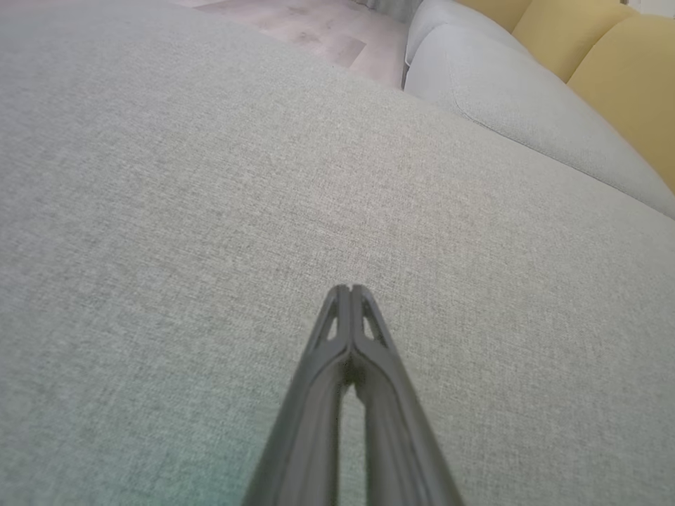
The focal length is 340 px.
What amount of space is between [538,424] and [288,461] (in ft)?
0.46

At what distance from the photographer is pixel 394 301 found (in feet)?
0.53

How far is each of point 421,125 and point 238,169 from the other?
0.628 ft

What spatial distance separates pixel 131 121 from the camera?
0.19 meters

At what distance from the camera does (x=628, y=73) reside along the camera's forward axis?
1.04 metres

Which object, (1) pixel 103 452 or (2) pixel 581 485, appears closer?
(1) pixel 103 452

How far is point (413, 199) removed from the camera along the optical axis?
21.8 cm

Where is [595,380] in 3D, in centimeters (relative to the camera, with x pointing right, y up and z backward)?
(13.3, -6.6, -16.6)

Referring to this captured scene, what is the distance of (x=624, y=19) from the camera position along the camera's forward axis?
3.986 feet

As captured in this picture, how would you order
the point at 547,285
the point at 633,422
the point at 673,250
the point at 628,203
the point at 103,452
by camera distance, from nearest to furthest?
the point at 103,452 → the point at 633,422 → the point at 547,285 → the point at 673,250 → the point at 628,203

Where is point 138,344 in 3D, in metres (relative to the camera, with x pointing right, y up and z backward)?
(-0.070, -0.032, -0.121)

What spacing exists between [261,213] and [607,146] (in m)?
0.78

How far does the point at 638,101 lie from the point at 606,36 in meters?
0.52

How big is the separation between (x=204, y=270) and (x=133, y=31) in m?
0.26

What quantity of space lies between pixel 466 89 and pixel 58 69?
65.1 centimetres

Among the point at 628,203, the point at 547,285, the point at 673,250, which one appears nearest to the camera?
the point at 547,285

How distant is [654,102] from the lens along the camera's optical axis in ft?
2.92

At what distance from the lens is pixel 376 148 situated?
0.25 meters

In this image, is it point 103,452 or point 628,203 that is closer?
point 103,452

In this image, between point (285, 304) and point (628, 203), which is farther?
point (628, 203)

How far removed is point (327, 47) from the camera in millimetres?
1774

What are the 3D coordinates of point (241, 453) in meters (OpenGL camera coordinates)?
(-0.032, -0.066, -0.110)

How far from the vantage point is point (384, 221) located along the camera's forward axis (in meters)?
0.20
